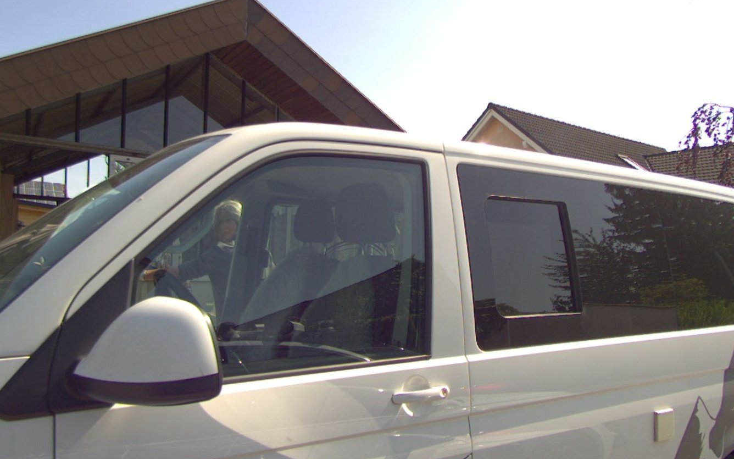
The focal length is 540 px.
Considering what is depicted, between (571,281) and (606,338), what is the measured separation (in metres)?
0.29

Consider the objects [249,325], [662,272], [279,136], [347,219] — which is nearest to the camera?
[279,136]

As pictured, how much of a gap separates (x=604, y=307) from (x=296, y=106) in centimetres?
145

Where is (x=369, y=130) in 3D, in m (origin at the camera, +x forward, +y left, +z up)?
(1.47, 0.00, 0.25)

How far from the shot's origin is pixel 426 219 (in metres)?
1.72

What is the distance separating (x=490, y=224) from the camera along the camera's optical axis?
5.95 feet

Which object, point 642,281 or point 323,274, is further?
point 642,281

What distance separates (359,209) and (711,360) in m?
1.76

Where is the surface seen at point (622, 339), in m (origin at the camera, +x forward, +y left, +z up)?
(2.13, -0.96, -0.40)

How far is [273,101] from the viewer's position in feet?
4.79

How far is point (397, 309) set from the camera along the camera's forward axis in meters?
1.70

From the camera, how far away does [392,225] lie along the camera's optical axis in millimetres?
1679

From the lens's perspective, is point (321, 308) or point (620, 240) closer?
point (321, 308)

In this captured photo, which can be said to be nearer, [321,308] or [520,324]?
[520,324]

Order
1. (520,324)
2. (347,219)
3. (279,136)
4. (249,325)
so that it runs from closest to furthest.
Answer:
(279,136) → (347,219) → (520,324) → (249,325)

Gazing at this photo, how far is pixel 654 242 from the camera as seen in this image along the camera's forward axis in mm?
2477

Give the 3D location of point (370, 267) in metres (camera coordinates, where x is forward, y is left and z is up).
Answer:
(1.79, -0.01, -0.12)

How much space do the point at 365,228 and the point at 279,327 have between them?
3.18 ft

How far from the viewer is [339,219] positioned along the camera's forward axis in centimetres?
168

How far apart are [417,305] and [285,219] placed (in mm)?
493

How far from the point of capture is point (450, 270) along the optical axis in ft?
4.89

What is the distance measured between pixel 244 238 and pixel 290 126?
1.52 metres

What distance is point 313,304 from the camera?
204 cm
